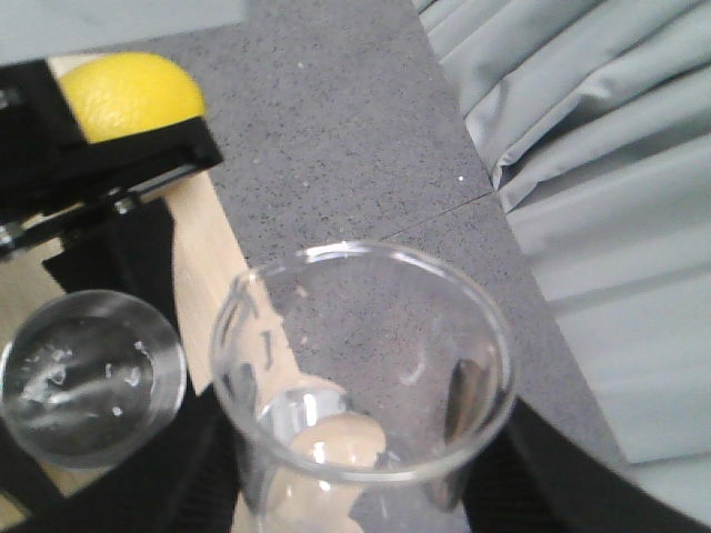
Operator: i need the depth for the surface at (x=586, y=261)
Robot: 546mm
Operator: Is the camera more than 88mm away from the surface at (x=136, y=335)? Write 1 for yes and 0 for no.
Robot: 1
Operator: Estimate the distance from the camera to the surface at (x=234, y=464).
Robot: 98mm
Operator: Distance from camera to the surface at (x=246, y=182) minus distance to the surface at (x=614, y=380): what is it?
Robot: -186mm
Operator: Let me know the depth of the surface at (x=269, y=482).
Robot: 90mm
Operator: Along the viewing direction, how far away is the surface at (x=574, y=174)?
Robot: 505mm
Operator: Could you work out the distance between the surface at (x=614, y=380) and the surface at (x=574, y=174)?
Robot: 212mm
